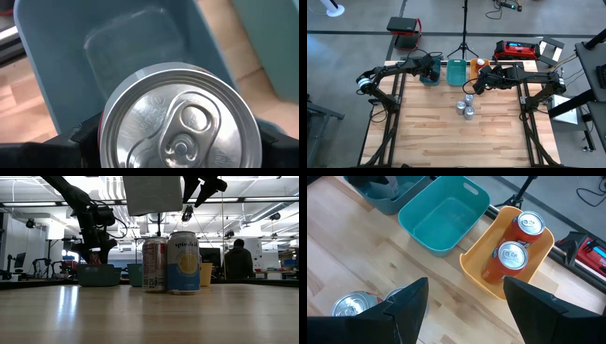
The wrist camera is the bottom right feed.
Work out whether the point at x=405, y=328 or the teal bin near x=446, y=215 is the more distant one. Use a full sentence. Of the point at x=405, y=328 and the teal bin near x=446, y=215, the one with the larger depth is the teal bin near x=446, y=215.
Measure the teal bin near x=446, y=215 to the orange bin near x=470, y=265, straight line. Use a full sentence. The estimated distance from the orange bin near x=470, y=265 to the teal bin near x=446, y=215 is 15.7 cm.
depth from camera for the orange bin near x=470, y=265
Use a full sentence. The camera is separated from the orange bin near x=470, y=265 by 38.8 cm.
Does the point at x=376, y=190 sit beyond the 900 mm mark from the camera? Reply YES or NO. NO.
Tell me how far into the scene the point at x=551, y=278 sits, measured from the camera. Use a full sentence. The depth of the point at x=551, y=278 is 39.1 cm.
